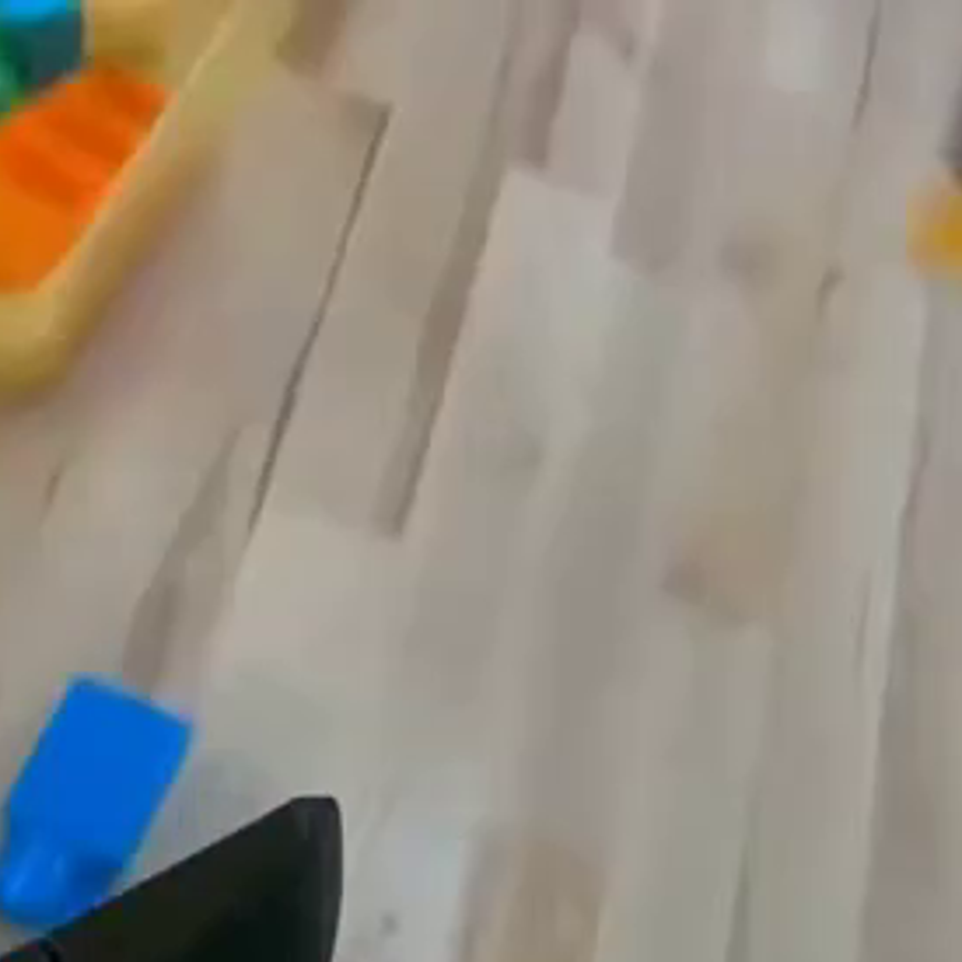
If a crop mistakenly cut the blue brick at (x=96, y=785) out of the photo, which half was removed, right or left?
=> Left
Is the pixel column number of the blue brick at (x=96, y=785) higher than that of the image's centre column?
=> No
